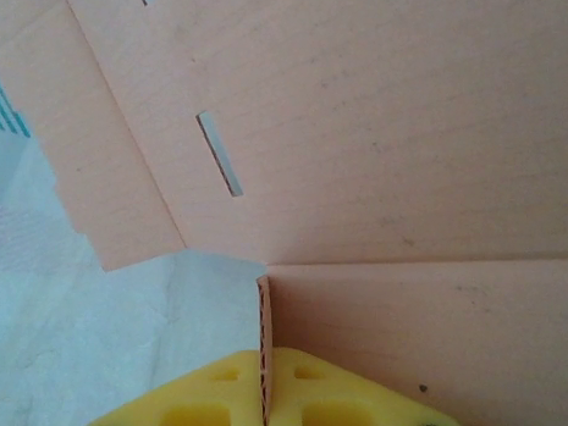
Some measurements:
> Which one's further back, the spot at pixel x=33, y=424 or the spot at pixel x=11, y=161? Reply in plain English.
The spot at pixel x=11, y=161 is the more distant one.
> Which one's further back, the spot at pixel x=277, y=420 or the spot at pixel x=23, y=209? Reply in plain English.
The spot at pixel x=23, y=209 is the more distant one.
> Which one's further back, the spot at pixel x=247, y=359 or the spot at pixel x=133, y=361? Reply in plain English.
The spot at pixel x=133, y=361 is the more distant one.
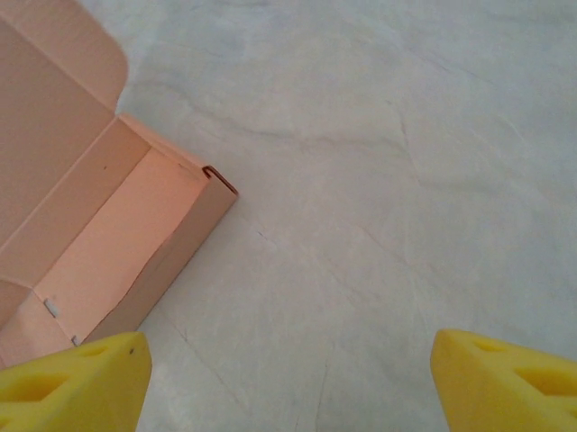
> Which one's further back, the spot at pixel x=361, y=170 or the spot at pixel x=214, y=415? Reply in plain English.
The spot at pixel x=361, y=170 is the more distant one.
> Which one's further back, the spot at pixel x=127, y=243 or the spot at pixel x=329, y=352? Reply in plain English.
The spot at pixel x=127, y=243 is the more distant one.
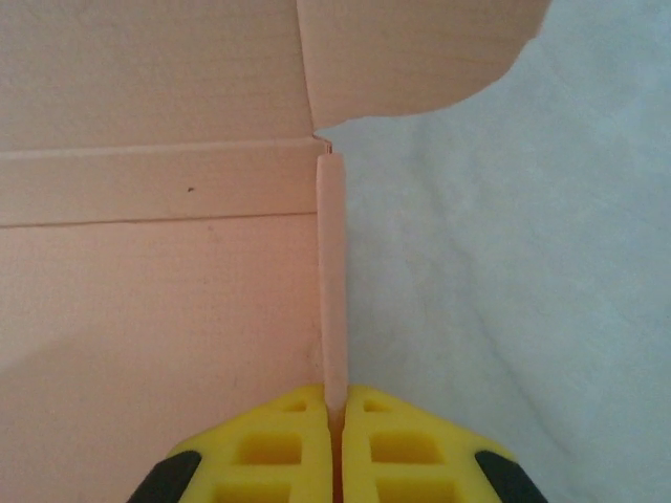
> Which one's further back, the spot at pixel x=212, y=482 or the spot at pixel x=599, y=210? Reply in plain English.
The spot at pixel x=599, y=210 is the more distant one.
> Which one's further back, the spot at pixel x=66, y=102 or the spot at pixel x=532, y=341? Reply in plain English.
The spot at pixel x=532, y=341 is the more distant one.
